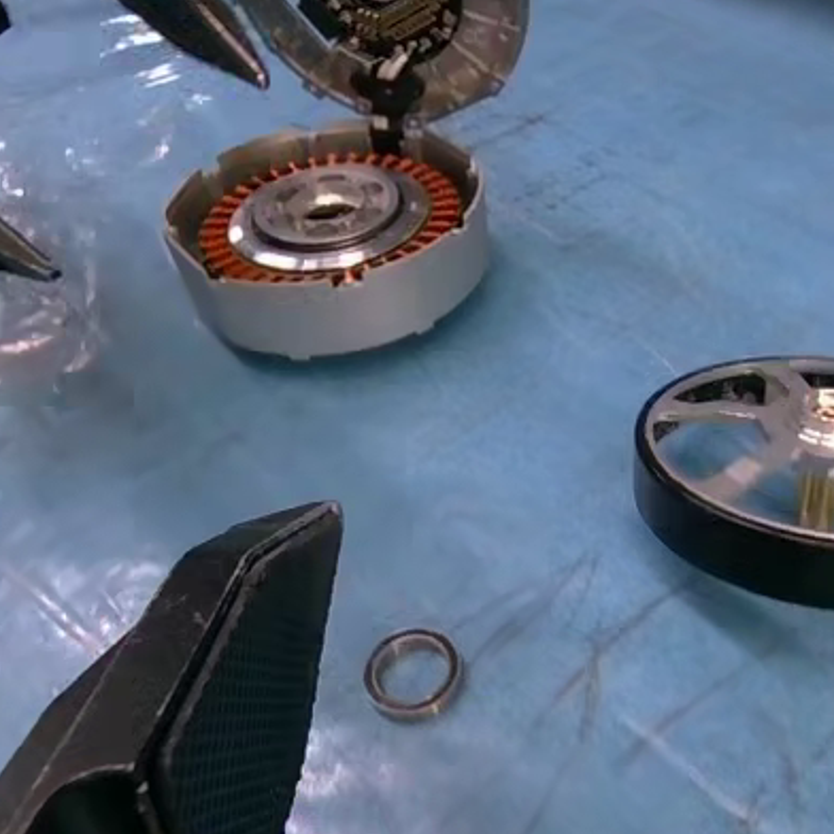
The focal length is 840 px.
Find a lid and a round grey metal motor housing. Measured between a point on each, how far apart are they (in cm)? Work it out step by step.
Lid: at (398, 24), depth ≈ 25.1 cm
Round grey metal motor housing: at (290, 318), depth ≈ 22.8 cm
Gap in the image plane ≈ 9.6 cm
Depth gap = 25.1 − 22.8 = 2.3 cm
Straight-line distance = √(gap in the image plane² + depth gap²) = √(9.6² + 2.3²) = 9.9 cm
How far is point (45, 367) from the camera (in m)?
0.259
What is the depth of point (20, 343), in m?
0.267
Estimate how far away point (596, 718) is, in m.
0.169
